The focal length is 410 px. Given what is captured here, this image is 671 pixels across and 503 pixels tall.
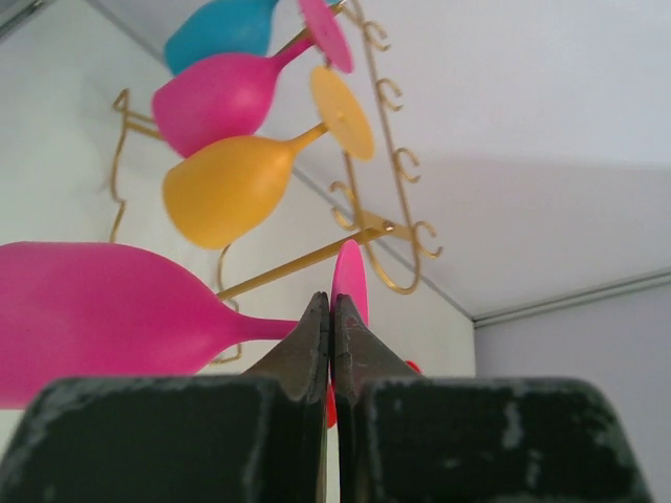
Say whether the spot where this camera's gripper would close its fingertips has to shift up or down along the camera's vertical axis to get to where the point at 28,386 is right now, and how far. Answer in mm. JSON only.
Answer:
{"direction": "down", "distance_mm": 34}

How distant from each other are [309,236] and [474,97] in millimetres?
361

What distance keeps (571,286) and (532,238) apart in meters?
0.231

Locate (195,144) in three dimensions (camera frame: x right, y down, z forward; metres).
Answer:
(-0.123, -0.093, 0.350)

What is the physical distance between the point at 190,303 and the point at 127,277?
28 mm

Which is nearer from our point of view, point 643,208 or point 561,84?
point 561,84

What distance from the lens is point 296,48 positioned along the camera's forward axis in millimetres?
320

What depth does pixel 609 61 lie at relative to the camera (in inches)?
21.96

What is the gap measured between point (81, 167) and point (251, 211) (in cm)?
29.7

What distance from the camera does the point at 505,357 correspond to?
3.540 ft

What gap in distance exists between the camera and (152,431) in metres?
0.032

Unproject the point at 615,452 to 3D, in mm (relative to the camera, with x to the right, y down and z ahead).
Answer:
(21, 15, 31)

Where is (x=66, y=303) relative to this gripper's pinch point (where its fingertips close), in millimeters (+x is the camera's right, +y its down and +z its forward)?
(-104, 1, 9)

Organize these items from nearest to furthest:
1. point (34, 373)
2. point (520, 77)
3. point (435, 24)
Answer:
point (34, 373), point (435, 24), point (520, 77)

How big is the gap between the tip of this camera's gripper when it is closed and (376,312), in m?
0.695

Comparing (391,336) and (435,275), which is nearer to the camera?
(391,336)

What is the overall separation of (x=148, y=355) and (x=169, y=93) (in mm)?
264

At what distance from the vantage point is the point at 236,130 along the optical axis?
348mm

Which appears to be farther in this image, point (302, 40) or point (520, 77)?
point (520, 77)

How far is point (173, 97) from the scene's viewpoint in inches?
13.52

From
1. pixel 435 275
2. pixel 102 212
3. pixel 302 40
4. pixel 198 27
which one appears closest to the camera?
pixel 302 40

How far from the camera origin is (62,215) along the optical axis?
0.456 meters

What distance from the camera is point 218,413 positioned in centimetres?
3.2

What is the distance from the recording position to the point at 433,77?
61.1 centimetres

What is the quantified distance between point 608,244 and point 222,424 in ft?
3.315

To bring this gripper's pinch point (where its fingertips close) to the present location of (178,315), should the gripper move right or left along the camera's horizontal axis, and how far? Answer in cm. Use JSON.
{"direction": "left", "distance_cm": 6.3}

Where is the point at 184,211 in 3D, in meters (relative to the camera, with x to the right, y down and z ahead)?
(-0.127, -0.034, 0.333)
